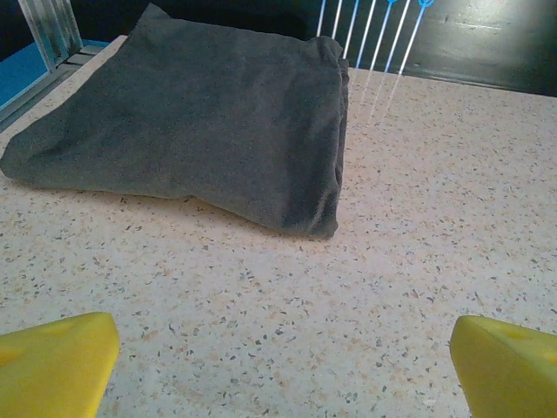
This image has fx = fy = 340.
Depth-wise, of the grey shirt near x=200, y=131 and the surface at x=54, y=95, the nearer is the grey shirt near x=200, y=131.
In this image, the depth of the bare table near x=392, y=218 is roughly 24.6 cm.
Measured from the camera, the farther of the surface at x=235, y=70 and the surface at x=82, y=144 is the surface at x=235, y=70.
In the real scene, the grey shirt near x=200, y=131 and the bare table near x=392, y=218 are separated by 15.0 cm, point to point.
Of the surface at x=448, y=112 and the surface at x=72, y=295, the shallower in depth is the surface at x=72, y=295.
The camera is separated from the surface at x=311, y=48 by 33.2 cm.
